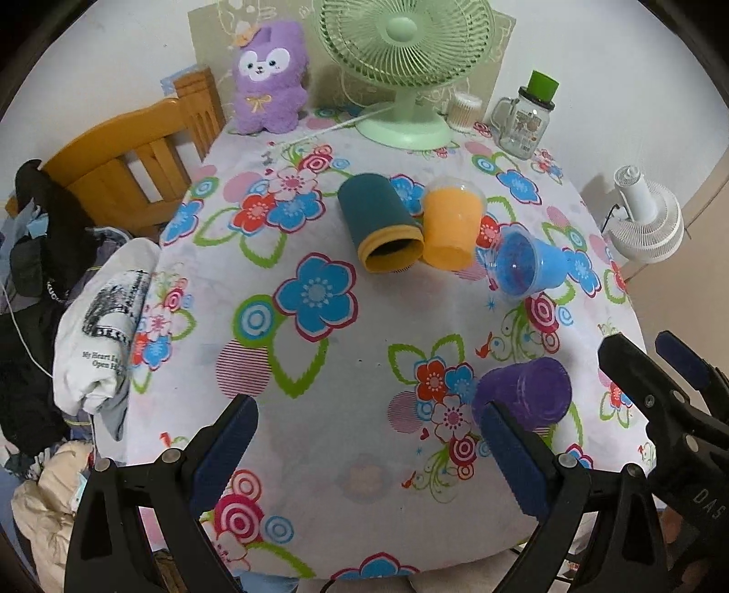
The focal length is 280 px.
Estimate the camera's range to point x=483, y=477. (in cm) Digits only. 21.6
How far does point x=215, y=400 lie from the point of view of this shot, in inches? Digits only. 9.0
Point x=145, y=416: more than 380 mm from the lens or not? No
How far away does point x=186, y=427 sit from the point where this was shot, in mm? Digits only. 215
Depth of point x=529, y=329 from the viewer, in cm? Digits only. 28.0
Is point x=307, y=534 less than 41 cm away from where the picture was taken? Yes
